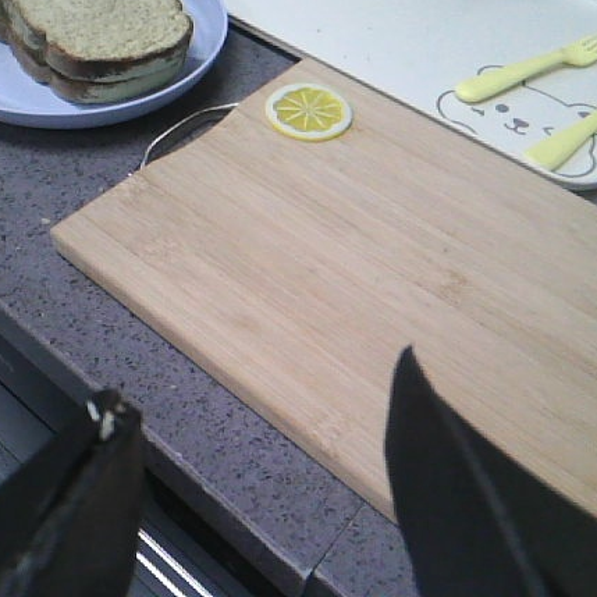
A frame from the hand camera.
Q1. Give the straight-line distance between the bread @ (85, 11) and the tool tip.
A1. 40.0 centimetres

